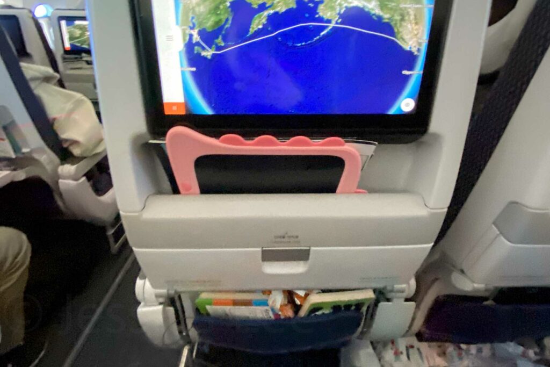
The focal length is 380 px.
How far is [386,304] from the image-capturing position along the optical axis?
828 mm

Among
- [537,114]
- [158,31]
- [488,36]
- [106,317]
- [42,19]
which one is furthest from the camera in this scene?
[42,19]

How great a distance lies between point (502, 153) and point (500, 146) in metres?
0.02

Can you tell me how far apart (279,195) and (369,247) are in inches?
7.7

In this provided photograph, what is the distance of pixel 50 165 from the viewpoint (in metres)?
1.52

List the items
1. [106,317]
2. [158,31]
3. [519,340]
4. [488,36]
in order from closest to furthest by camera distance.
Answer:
[158,31] < [488,36] < [519,340] < [106,317]

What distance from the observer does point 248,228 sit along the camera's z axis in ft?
2.12

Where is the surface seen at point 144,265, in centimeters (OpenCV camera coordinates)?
(-25, 15, 71)

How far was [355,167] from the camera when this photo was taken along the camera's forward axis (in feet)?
2.08

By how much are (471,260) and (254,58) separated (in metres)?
0.63

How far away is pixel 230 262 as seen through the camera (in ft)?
2.31

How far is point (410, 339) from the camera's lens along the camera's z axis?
1.06 meters

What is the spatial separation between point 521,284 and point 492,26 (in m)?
0.55

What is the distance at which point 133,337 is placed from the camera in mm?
1461

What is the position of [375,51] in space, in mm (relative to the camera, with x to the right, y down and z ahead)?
(152, -200, 569)

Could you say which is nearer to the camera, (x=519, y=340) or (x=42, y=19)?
(x=519, y=340)

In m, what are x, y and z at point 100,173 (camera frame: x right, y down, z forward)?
(-0.88, -0.05, 1.89)

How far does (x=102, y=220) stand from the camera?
176cm

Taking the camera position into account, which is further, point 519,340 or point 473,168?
point 519,340

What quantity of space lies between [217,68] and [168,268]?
0.38 meters

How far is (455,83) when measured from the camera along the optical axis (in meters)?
0.56

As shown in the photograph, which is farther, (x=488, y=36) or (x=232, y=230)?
(x=488, y=36)

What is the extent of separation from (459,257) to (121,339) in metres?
1.25
